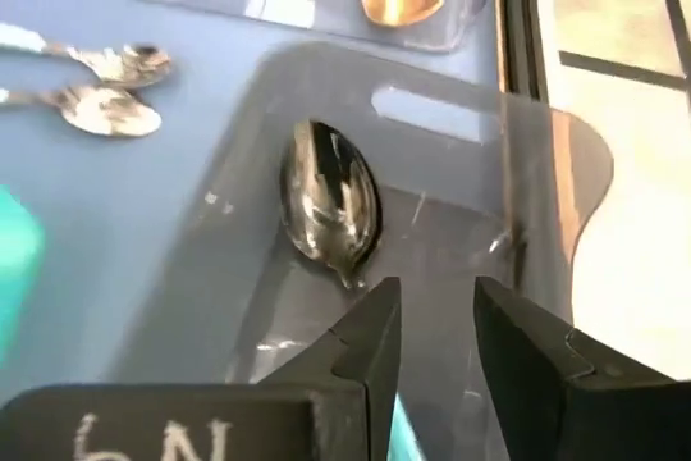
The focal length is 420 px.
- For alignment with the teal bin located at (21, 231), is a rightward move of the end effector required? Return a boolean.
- False
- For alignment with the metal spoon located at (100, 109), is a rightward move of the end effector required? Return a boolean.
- False
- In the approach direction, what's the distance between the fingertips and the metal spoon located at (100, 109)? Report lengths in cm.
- 12.8 cm.
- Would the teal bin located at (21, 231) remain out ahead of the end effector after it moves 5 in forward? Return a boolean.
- False
